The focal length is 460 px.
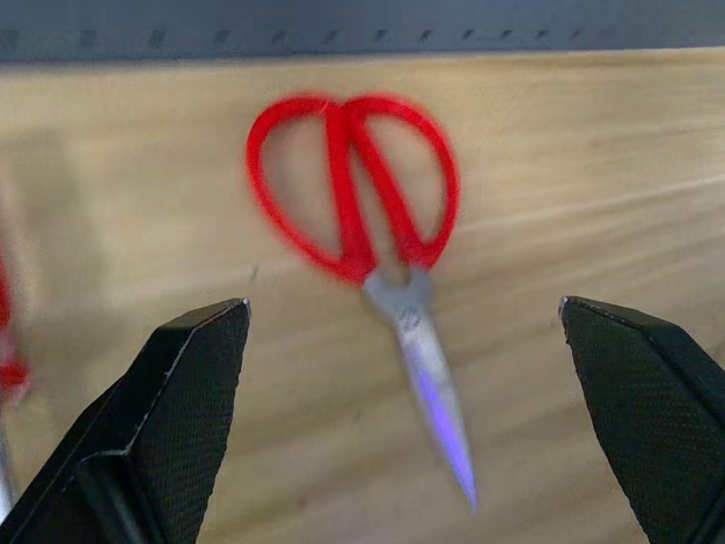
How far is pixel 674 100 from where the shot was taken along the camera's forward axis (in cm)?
28.6

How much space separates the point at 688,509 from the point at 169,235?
0.164 meters

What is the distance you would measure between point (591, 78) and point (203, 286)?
25.9cm

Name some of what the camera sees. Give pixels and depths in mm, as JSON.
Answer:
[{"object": "red-handled scissors", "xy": [365, 241], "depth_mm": 180}]

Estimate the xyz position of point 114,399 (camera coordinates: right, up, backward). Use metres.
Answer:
(-0.036, -0.019, -0.065)

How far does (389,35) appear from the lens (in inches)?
9.39

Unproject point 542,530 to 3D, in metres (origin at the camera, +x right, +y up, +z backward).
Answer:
(0.063, -0.090, -0.155)

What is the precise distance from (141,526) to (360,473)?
10.0cm

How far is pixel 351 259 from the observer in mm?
176

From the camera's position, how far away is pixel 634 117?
0.877 feet

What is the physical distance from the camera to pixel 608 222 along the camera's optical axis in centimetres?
22.6

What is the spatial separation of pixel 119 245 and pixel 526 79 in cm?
23.0

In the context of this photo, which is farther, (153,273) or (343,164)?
(343,164)

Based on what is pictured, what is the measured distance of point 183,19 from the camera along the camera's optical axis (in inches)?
7.89

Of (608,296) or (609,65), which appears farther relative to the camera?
(609,65)

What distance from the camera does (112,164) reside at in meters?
0.174

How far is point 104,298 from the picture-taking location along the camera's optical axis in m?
0.153
